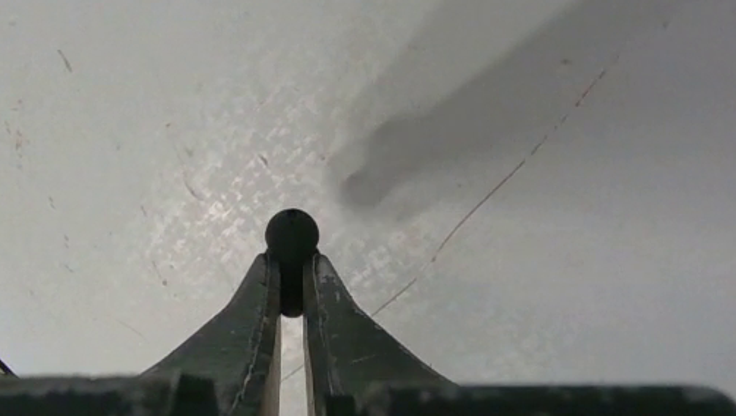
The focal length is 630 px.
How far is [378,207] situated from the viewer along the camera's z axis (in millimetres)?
160

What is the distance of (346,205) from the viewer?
16.4 cm

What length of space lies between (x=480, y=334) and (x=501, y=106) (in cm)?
6.5

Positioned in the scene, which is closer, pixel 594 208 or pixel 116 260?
pixel 594 208

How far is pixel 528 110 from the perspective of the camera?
12.9cm

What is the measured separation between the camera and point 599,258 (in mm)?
141

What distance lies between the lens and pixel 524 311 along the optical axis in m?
0.158

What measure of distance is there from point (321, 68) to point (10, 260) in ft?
0.674

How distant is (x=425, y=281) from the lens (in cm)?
16.7

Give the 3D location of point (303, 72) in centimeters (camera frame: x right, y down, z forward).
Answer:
(-1.5, -3.2, 14.7)

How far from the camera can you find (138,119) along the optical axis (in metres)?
0.182

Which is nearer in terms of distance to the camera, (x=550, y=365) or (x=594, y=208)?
(x=594, y=208)

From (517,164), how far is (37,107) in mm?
158

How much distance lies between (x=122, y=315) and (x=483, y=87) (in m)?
0.186

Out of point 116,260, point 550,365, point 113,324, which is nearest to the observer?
point 550,365

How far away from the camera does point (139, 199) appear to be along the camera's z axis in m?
0.202

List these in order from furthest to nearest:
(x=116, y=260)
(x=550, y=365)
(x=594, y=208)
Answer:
(x=116, y=260)
(x=550, y=365)
(x=594, y=208)

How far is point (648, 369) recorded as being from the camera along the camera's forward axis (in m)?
0.151

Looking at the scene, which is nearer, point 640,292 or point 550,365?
point 640,292

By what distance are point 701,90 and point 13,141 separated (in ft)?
0.705

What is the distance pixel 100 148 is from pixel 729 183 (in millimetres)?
172

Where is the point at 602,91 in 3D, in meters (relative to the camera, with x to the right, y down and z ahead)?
(0.043, -0.022, 0.121)

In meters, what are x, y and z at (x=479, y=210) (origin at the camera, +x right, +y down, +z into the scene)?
(0.025, 0.000, 0.147)
